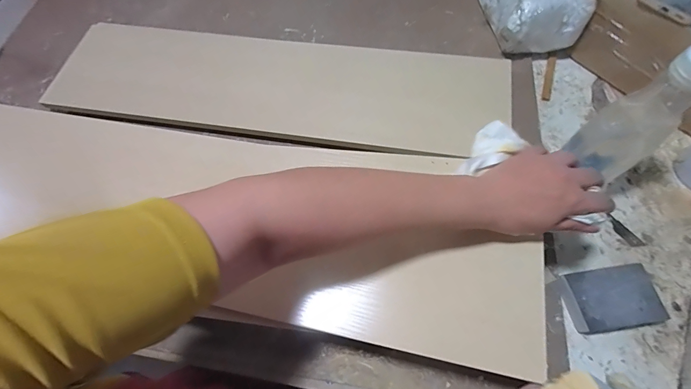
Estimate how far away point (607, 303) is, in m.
0.396
